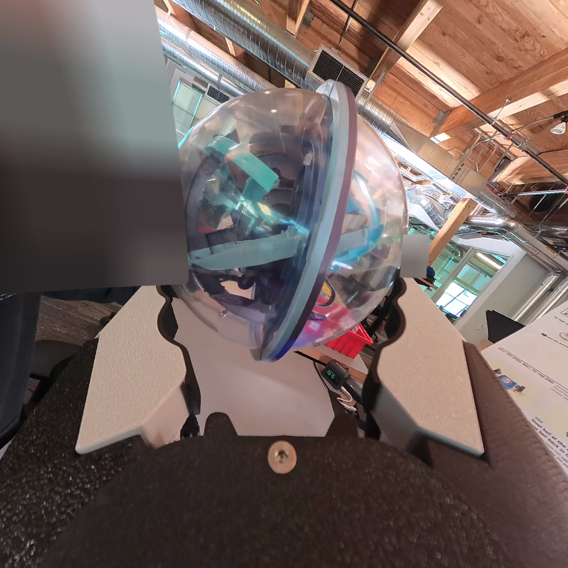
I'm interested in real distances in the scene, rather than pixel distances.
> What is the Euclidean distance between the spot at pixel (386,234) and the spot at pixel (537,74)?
Around 3.74 metres.
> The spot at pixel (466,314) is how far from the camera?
4.54 metres from the camera.
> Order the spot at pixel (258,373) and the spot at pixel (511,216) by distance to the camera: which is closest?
The spot at pixel (258,373) is closest.
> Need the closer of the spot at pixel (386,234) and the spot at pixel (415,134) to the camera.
The spot at pixel (386,234) is in front.
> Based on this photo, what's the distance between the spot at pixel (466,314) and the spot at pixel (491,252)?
Close to 1.41 metres.
